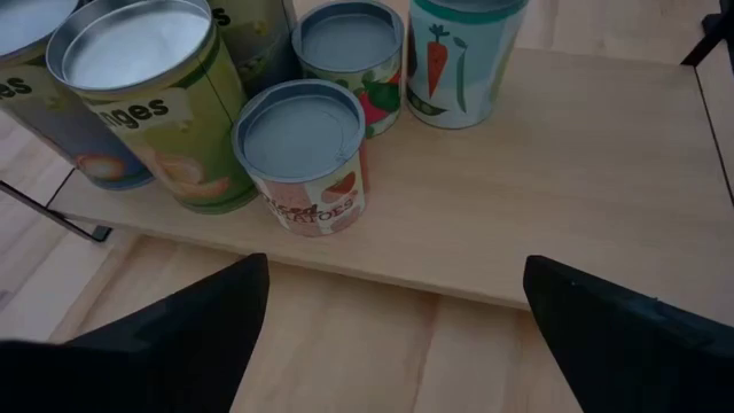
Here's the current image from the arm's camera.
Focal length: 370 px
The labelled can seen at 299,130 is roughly 5.9 cm across.
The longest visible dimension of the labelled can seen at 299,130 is 8.5 cm.
